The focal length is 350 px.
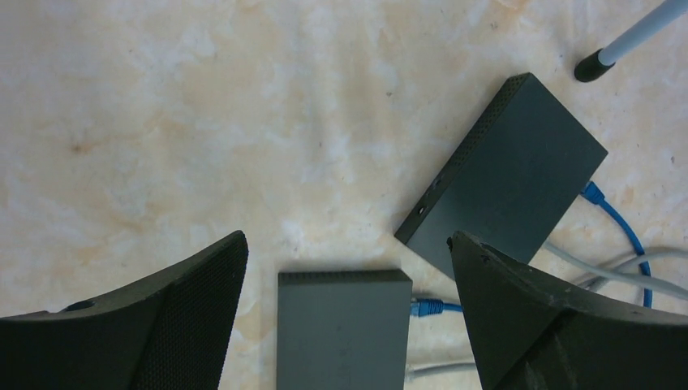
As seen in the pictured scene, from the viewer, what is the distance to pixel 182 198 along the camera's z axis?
244 millimetres

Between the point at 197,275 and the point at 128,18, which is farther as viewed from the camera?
the point at 128,18

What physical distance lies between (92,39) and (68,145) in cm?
7.0

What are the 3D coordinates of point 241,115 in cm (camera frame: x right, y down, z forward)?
(-7.5, -5.5, 24.4)

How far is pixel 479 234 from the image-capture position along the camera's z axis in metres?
0.268

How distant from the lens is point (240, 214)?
25.4 cm

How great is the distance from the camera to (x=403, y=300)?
264 mm

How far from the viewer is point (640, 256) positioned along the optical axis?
0.334m

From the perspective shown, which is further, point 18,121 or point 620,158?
point 620,158

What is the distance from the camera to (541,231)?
0.917ft

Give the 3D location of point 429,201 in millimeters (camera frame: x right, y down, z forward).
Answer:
(60, 5, 265)

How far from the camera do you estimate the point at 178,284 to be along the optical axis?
0.292 feet

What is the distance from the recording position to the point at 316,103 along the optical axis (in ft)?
0.829

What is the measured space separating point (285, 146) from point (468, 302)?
17.1 centimetres

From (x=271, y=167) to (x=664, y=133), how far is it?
0.356 m

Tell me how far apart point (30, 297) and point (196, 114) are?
16.7 cm

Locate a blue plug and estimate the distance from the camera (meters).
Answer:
(427, 306), 0.280 meters
